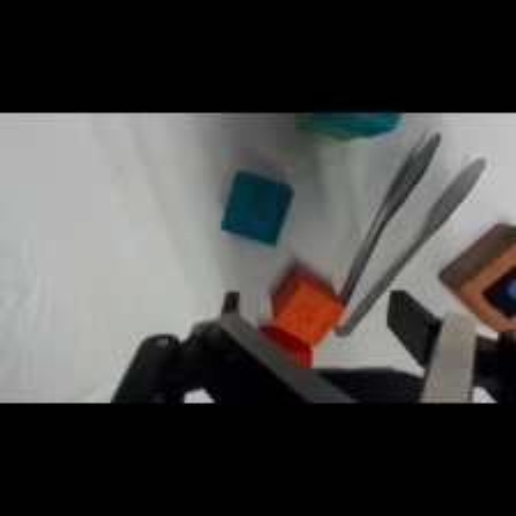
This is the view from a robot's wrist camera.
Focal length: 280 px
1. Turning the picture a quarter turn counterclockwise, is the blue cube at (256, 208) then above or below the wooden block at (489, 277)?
below
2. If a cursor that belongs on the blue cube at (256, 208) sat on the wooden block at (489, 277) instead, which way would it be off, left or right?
right
